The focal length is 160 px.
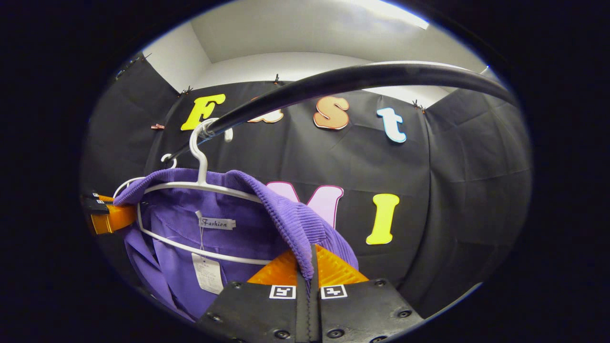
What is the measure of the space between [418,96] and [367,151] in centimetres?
117.4

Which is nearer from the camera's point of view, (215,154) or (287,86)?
(287,86)

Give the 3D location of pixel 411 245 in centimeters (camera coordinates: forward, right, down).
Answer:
(68.6, 65.0, 49.3)

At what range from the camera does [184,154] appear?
0.67m

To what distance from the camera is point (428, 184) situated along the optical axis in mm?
747

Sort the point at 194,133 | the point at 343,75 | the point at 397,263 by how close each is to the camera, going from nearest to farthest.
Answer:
the point at 343,75, the point at 194,133, the point at 397,263

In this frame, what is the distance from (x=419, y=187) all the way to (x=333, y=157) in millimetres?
575

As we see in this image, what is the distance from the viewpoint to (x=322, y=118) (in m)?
0.74

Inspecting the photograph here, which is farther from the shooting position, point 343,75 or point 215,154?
point 215,154

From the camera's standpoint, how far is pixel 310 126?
0.73 meters

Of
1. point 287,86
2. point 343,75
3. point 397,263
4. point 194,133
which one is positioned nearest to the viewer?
point 343,75

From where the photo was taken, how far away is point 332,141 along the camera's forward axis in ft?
2.38

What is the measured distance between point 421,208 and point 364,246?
445 mm

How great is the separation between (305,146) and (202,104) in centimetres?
74.6

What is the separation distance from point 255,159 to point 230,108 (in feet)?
1.30

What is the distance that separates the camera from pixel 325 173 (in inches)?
27.37

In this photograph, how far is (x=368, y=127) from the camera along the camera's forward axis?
0.76m

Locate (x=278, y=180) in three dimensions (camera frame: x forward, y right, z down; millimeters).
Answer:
(672, -121, 27)

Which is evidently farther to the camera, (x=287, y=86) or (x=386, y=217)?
(x=386, y=217)

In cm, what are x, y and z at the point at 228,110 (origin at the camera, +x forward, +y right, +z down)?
(71.9, -43.7, -41.5)

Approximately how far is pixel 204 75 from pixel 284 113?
1.27 m

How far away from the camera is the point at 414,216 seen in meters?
0.71

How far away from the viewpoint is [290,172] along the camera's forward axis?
68.3 cm
